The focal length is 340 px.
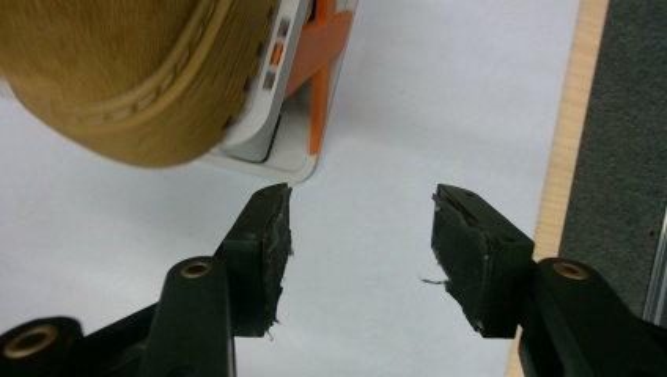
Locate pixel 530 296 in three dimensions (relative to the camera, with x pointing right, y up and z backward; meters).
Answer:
(0.042, -0.023, -0.071)

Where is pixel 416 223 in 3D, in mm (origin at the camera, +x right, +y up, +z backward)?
(78, -32, -319)

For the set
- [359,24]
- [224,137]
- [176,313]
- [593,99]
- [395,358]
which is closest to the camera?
[176,313]

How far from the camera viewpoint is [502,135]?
1.047 feet

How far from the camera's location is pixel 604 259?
2.948 ft

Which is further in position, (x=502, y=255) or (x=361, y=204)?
(x=361, y=204)

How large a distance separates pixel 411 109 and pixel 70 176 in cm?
35.1

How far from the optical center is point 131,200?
34.0 cm

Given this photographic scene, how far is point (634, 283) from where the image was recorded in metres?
0.89

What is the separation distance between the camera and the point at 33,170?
350 mm

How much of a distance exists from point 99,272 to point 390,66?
0.35 meters

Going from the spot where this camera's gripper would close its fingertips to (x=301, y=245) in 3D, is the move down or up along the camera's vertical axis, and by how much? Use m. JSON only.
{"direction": "down", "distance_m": 0.045}

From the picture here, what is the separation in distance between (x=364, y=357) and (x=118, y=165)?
0.30 meters

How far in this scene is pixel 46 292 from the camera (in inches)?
13.33

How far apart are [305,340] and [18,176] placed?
0.34m

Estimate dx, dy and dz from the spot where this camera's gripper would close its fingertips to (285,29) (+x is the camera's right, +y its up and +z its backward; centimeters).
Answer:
(-3.1, 8.4, -4.7)

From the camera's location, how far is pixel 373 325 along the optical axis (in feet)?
1.03

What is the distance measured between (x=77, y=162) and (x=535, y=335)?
414 mm

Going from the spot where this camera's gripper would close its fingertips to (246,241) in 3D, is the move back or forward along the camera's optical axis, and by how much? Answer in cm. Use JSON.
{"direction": "back", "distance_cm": 3.9}

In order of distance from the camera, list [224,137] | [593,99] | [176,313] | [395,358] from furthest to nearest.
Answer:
[593,99]
[395,358]
[224,137]
[176,313]

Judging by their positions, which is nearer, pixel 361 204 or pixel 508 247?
pixel 508 247

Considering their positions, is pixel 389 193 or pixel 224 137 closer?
pixel 224 137

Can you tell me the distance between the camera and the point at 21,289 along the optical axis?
0.34 metres

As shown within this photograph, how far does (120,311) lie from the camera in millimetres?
332

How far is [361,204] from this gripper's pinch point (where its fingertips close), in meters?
0.21

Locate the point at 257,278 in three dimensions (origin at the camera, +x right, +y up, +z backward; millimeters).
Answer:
(-16, -20, -74)
